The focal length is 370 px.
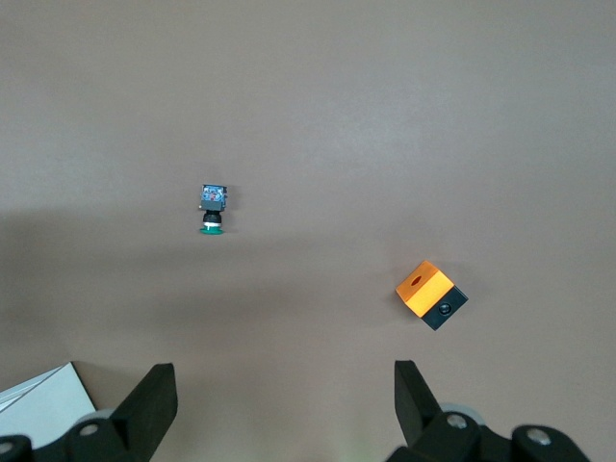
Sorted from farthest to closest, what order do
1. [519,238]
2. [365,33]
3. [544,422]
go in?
[544,422] > [519,238] > [365,33]

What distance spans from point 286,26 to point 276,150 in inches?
7.53

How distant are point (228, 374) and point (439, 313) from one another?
15.01 inches

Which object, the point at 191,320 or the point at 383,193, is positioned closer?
the point at 383,193

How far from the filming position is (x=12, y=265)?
25.37 inches

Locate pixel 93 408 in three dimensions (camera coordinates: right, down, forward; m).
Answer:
(-0.396, 0.322, 0.675)

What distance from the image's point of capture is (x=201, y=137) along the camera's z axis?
60.6 cm

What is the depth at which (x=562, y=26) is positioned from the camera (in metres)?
0.566

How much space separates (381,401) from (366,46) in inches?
23.74

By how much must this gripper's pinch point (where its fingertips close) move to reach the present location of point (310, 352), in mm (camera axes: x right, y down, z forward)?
(11, 152, 492)

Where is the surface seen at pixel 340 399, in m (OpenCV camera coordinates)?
(0.054, 0.302, 0.669)

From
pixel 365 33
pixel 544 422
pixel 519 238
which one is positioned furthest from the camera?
pixel 544 422

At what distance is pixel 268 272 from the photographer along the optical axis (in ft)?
2.086

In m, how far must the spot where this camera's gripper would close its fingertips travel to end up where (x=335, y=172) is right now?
0.474

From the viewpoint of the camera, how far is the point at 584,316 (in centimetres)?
63.2

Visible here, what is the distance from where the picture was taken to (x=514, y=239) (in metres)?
0.616

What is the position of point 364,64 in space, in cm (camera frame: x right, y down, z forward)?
(8.5, -26.3, 58.2)

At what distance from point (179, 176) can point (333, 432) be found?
1.746 feet

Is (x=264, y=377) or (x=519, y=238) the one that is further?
(x=264, y=377)

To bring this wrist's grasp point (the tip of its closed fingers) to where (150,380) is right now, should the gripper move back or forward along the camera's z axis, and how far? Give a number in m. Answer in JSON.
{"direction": "back", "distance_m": 0.033}

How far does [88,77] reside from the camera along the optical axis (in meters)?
0.596

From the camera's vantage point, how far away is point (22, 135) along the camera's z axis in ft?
2.010

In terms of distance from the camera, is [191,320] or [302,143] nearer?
[302,143]

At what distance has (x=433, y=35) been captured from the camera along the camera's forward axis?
57.3 centimetres

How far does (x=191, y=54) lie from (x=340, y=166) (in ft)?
0.970

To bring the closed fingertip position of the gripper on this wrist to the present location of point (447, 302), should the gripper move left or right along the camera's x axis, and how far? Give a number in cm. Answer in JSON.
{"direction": "right", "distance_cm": 21.6}

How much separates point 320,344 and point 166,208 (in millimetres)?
352
